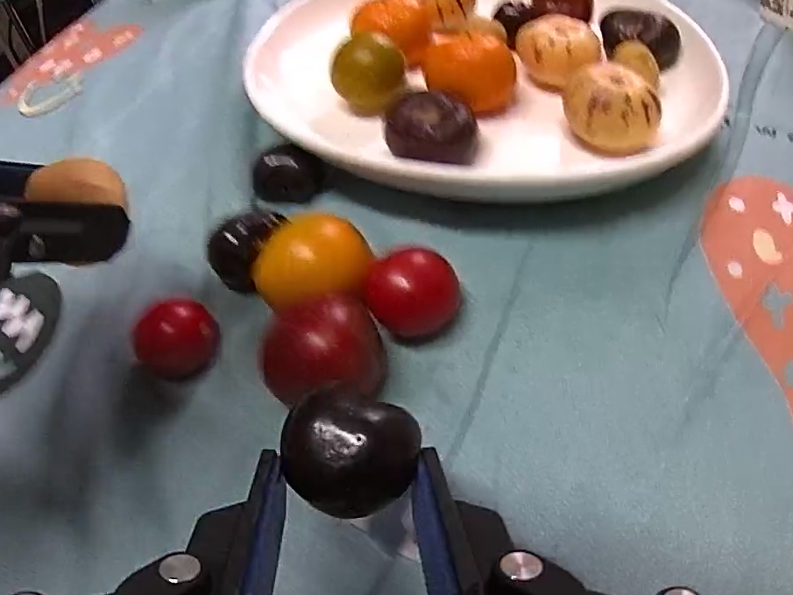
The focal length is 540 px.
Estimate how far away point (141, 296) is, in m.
0.226
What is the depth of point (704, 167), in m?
0.207
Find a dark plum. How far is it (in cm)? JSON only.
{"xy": [350, 454], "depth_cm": 11.1}
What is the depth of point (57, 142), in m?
0.319
